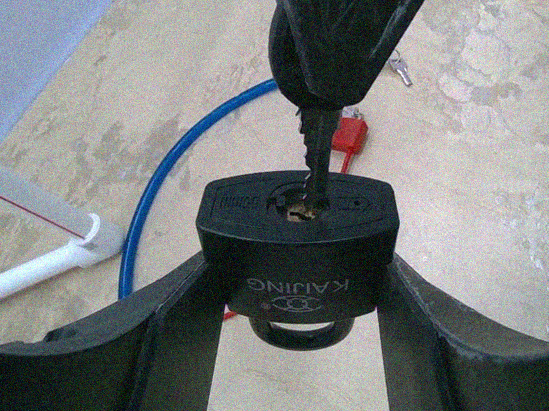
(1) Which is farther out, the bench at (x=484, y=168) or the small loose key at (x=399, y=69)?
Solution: The small loose key is further away.
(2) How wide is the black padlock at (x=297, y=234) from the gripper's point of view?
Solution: About 2.1 inches, judging by the image.
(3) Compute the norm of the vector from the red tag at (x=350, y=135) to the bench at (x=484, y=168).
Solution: Estimated: 5.1 inches.
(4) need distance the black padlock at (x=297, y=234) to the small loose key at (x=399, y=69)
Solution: About 15.0 inches, straight-line.
